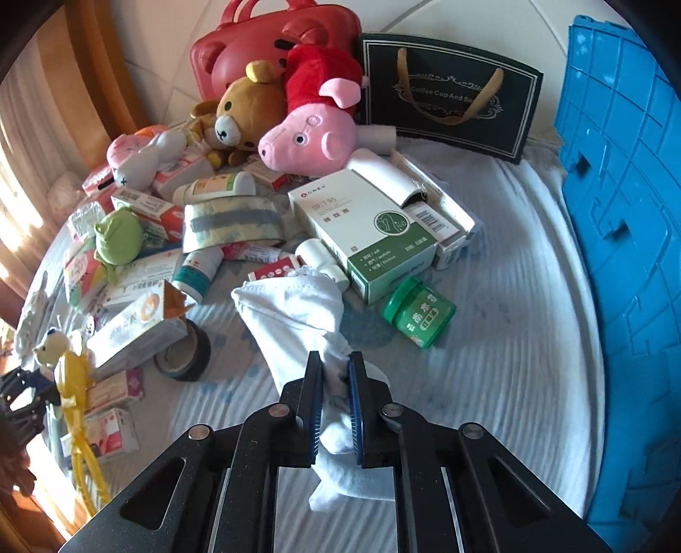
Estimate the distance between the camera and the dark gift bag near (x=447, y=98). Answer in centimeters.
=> 28.3
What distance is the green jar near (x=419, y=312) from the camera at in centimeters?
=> 17.2
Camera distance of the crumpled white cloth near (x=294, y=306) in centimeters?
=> 14.0
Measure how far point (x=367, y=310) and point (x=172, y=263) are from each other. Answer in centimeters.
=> 20.9
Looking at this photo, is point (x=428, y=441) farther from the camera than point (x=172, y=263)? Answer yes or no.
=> no
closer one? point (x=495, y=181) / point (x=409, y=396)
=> point (x=409, y=396)
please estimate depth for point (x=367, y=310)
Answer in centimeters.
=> 21.7
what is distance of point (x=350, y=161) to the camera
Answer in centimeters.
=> 27.1
